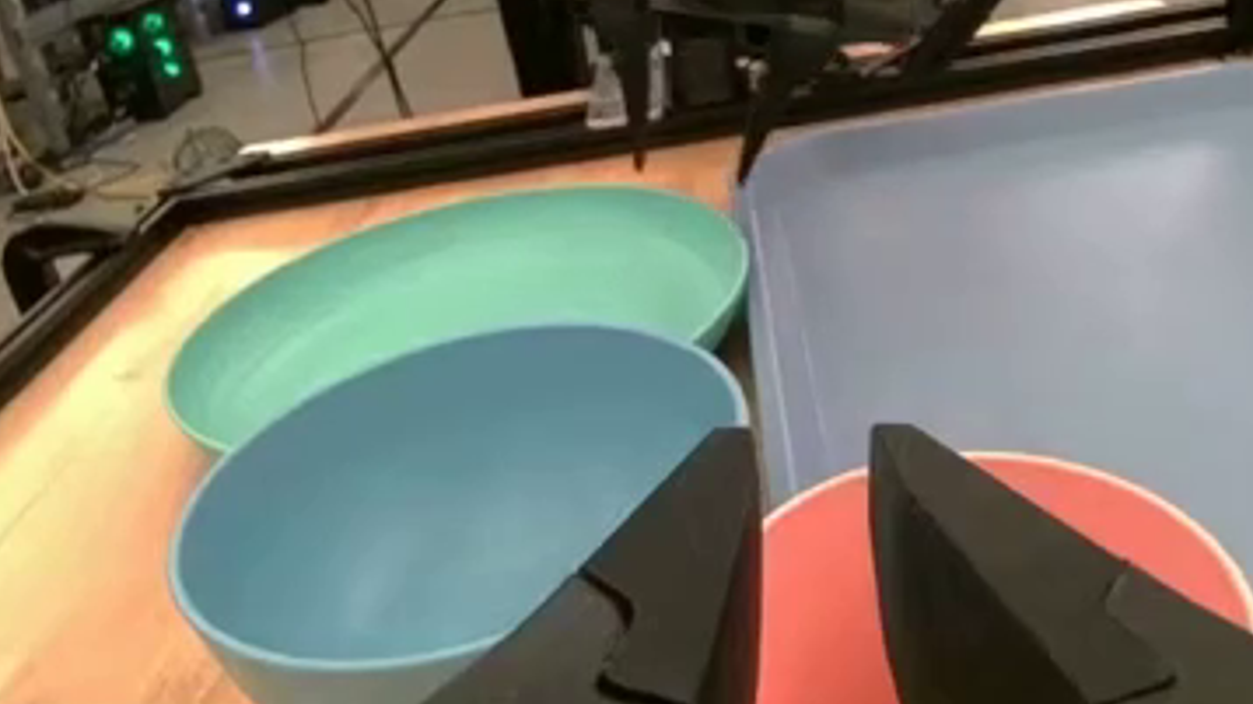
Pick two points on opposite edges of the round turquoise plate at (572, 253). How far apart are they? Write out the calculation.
True size ≈ 26.2 cm
Edge pixels: (173, 363), (741, 240)
Size in the image = √((741 - 173)² + (363 - 240)²) = 581 px
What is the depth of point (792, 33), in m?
0.508
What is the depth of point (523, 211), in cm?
63.0
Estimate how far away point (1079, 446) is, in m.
0.379
